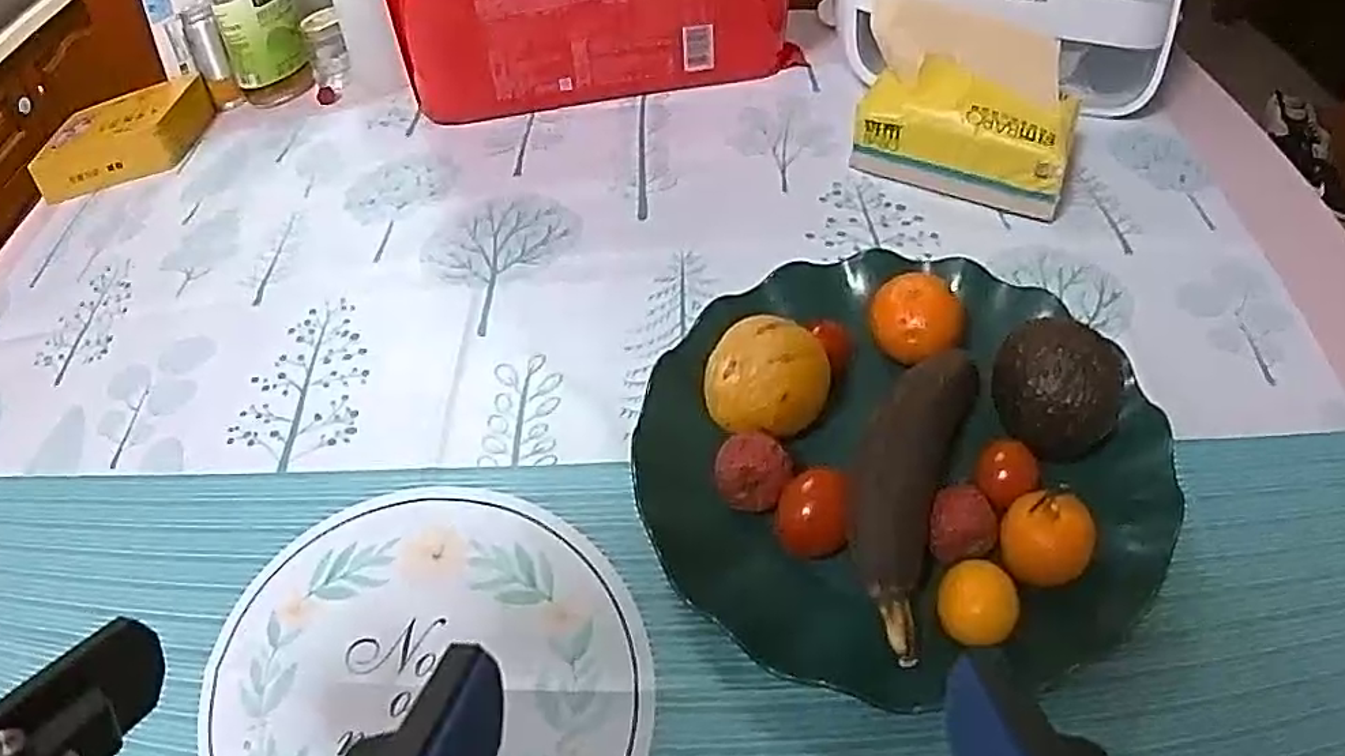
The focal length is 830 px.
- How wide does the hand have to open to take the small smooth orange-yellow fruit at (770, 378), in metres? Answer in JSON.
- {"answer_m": 0.053}
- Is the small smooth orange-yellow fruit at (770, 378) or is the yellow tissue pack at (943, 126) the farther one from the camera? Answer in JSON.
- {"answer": "yellow tissue pack"}
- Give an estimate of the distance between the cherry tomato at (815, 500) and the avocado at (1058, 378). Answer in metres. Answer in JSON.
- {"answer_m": 0.114}
